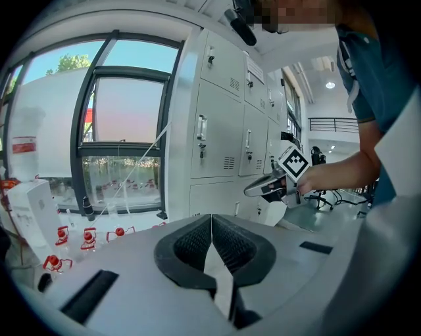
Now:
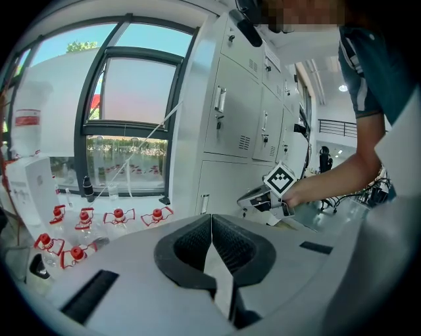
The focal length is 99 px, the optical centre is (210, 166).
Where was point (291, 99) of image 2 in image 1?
[276, 109]
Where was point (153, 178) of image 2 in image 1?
[149, 192]
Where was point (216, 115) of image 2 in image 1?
[199, 144]
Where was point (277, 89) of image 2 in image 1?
[260, 103]
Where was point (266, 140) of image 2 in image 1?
[250, 158]
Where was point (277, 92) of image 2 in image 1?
[260, 105]
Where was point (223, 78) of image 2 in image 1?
[204, 105]
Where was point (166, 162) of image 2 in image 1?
[160, 178]
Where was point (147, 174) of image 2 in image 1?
[143, 189]
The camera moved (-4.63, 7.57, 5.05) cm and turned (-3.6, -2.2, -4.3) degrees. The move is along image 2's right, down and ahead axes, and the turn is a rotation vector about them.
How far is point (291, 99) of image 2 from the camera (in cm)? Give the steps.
In image 1: (276, 109)
Lens distortion: too large to triangulate
Depth by eye ≈ 65.3 cm
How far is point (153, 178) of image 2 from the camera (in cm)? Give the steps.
In image 1: (149, 192)
Lens distortion: too large to triangulate
Depth by eye ≈ 103.0 cm
